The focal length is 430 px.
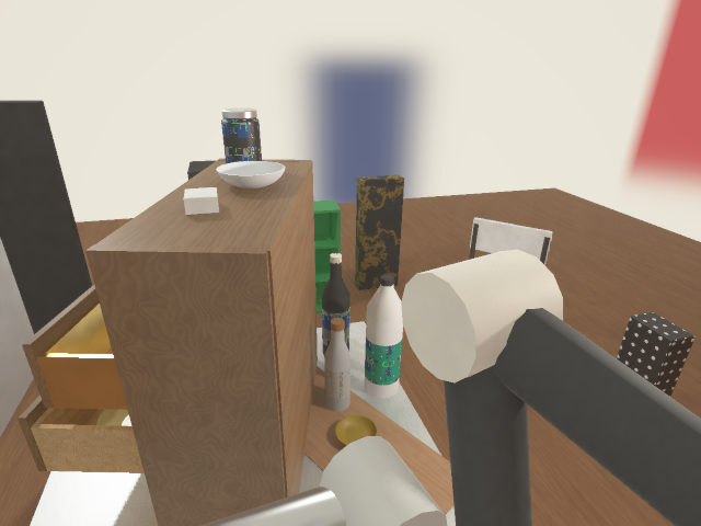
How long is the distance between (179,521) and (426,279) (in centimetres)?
61.1

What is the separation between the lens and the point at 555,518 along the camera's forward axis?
1.734 metres

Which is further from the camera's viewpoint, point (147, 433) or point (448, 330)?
point (147, 433)

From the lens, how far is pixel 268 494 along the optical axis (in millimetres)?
667

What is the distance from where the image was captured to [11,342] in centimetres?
225.9

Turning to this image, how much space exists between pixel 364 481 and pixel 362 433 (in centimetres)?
71.3

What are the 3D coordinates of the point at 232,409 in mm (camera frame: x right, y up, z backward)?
(-162, -201, -597)

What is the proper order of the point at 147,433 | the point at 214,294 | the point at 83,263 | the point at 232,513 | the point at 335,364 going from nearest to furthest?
the point at 214,294 → the point at 147,433 → the point at 232,513 → the point at 335,364 → the point at 83,263

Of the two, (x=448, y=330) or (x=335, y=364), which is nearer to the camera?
(x=448, y=330)

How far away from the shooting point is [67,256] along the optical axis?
1.619 m

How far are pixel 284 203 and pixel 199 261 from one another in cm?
21.0

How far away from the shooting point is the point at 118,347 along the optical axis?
1.826 ft

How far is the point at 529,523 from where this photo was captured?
43.4 cm

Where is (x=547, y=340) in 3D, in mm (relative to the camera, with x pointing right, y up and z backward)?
(162, -63, -357)

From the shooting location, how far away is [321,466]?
886 millimetres

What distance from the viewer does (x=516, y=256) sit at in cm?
41.1

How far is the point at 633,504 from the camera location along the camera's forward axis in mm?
1795

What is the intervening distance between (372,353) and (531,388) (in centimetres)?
68.5

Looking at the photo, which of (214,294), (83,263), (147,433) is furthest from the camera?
(83,263)

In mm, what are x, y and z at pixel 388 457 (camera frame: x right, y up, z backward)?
(27, -137, -305)

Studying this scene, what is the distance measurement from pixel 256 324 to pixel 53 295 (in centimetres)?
151.8

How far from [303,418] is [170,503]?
287mm

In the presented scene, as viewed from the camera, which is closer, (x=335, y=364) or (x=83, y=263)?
(x=335, y=364)
